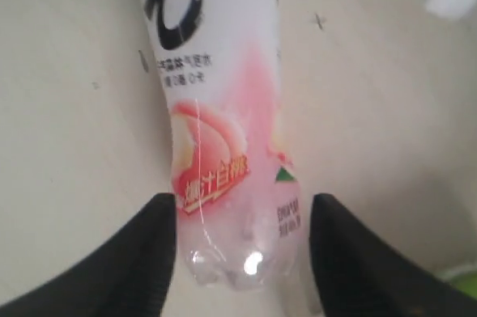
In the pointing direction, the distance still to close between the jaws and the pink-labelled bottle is 6 centimetres.
